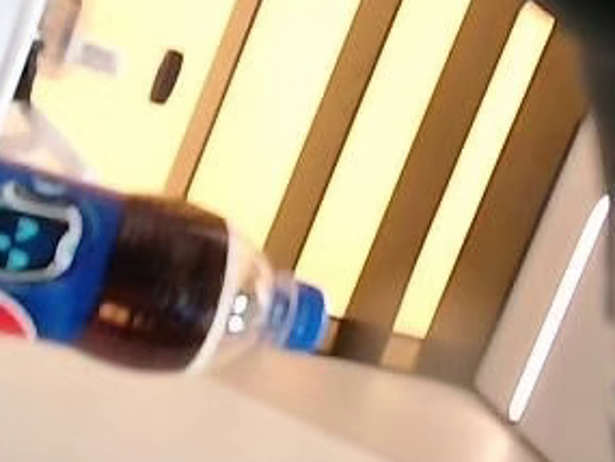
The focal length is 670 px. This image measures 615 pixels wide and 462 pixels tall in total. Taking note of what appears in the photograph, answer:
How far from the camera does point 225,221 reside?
223 mm

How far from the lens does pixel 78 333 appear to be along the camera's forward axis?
19.8cm

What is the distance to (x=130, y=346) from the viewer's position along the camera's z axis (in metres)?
0.203

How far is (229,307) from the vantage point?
0.211m

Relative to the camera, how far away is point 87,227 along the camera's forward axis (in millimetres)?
197

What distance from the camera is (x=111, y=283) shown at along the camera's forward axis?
0.197 meters

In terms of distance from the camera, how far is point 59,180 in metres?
0.204

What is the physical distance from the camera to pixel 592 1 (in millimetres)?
62
